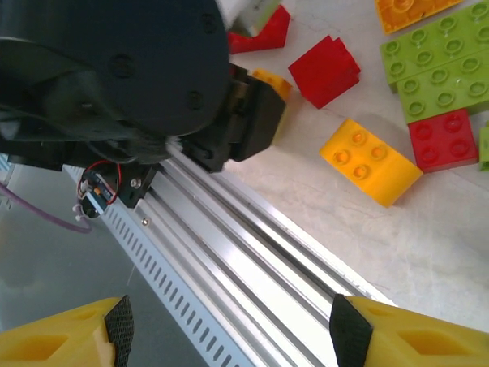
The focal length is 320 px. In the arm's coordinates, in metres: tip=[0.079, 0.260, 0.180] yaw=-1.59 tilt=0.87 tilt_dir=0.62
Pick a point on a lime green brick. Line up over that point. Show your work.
Lime green brick: pixel (457, 36)
Spot straight below the gripper: (368, 279)
Error right in the image ~ 0.072 m
Error up in the image ~ 0.149 m
Image right, in the arm's axes = (cos(yaw), sin(yaw)) = (cos(-1.59), sin(-1.59)) = (-0.019, -1.000)
Image up, in the arm's axes = (-sin(yaw), cos(yaw)) = (1.000, -0.019)
Move = error right * image right + error up * image up = 0.072 * (-0.019, -1.000) + 0.149 * (1.000, -0.019) = (0.148, -0.075) m
Goal = tip + move = (0.079, 0.260) + (0.148, -0.075) = (0.227, 0.185) m
Length of the move = sqrt(0.148**2 + (-0.075)**2) = 0.166 m
Lined up before the move (within 0.02 m)? 0.166 >= 0.02, so no
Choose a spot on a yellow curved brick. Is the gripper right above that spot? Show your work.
Yellow curved brick: pixel (356, 153)
Spot straight below the gripper: (368, 279)
Error right in the image ~ 0.009 m, after correcting for the viewing angle (in raw pixels, the point is left of the landing spot)
Error up in the image ~ 0.082 m
Image right, in the arm's axes = (cos(yaw), sin(yaw)) = (cos(-1.59), sin(-1.59)) = (-0.019, -1.000)
Image up, in the arm's axes = (-sin(yaw), cos(yaw)) = (1.000, -0.019)
Move = error right * image right + error up * image up = 0.009 * (-0.019, -1.000) + 0.082 * (1.000, -0.019) = (0.082, -0.011) m
Goal = tip + move = (0.079, 0.260) + (0.082, -0.011) = (0.161, 0.249) m
Length of the move = sqrt(0.082**2 + (-0.011)**2) = 0.083 m
Lined up (within 0.02 m)? 0.083 >= 0.02, so no
